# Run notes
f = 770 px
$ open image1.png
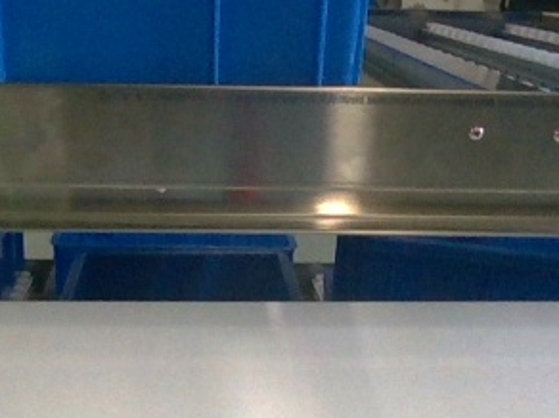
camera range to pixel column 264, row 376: 50.9 centimeters
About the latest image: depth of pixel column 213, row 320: 56.5 centimeters
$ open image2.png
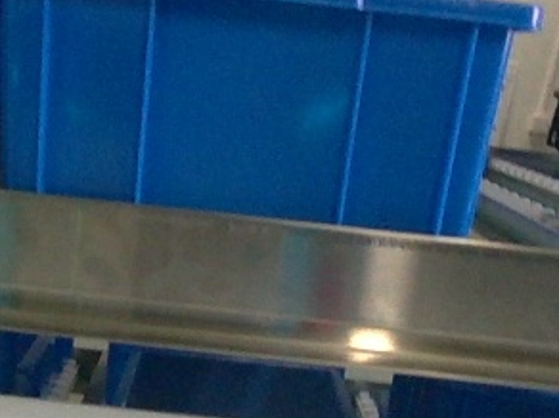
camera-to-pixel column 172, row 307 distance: 51.4 centimeters
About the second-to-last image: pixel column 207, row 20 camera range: 47.4 centimeters
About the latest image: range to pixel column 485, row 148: 51.6 centimeters
